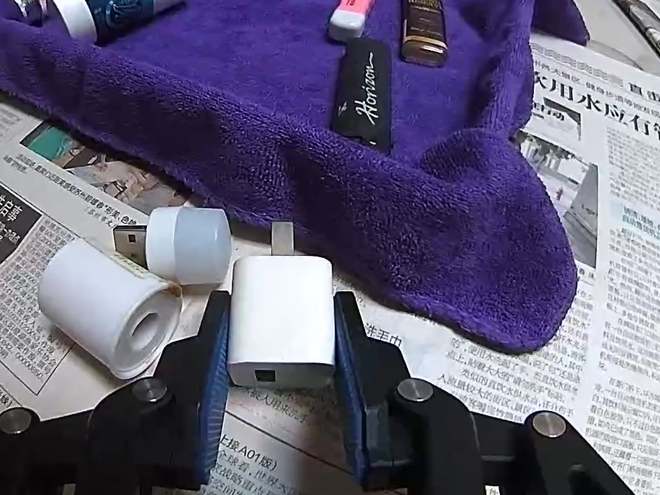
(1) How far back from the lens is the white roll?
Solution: 10.0 cm
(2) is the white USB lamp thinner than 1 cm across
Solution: no
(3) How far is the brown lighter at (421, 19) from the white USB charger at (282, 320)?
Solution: 17.2 cm
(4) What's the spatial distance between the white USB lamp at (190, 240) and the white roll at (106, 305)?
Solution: 2.9 cm
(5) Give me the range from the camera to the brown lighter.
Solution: 20.5 cm
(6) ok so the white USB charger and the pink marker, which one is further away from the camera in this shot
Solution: the pink marker
